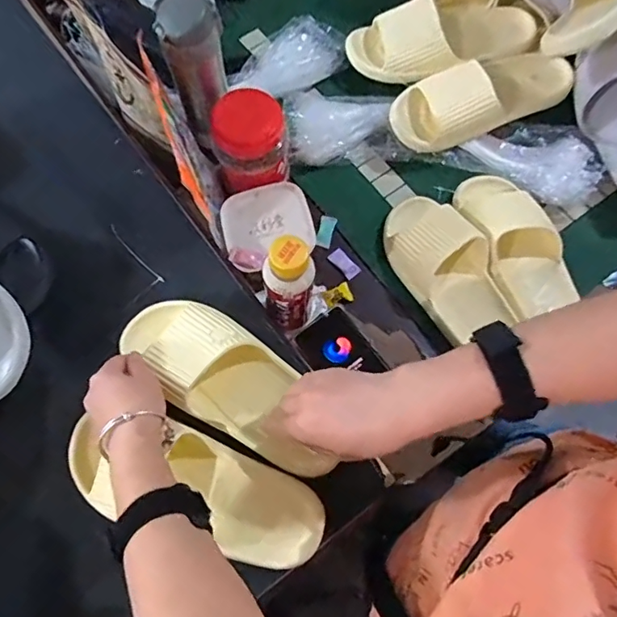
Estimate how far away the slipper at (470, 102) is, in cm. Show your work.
Edges: (393, 133), (568, 61)
Physical size parallel to the image plane ≈ 26.1 cm
Size in pixels = √((568 - 393)² + (133 - 61)²) = 189 px
Focal length ≈ 500 px
Depth = focal length · physical size / size in pixels = 500 · 26.1 / 189 = 69.0 cm
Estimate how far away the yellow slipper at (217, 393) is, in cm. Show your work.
Edges: (129, 322), (339, 462)
Physical size parallel to the image plane ≈ 24.7 cm
Size in pixels = √((339 - 129)² + (462 - 322)²) = 252 px
Depth = focal length · physical size / size in pixels = 500 · 24.7 / 252 = 49.0 cm
